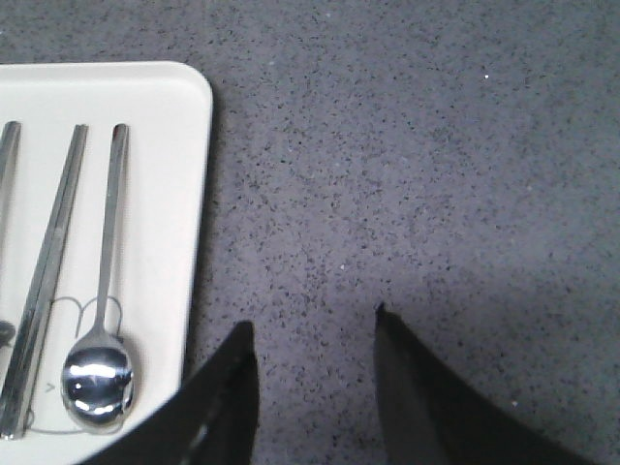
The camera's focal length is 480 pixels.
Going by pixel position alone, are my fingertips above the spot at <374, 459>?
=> yes
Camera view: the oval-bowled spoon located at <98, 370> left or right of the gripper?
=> left
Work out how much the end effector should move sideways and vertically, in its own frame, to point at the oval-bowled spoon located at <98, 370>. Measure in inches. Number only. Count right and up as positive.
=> -4.3, -3.3
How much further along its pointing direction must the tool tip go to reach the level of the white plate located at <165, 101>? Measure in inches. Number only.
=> 9.0
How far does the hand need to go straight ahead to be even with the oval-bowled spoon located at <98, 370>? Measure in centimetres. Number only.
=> 10.2
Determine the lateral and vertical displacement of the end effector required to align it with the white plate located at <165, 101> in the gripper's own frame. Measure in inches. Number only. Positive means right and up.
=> -3.9, 1.3
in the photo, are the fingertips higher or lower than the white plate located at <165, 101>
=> lower
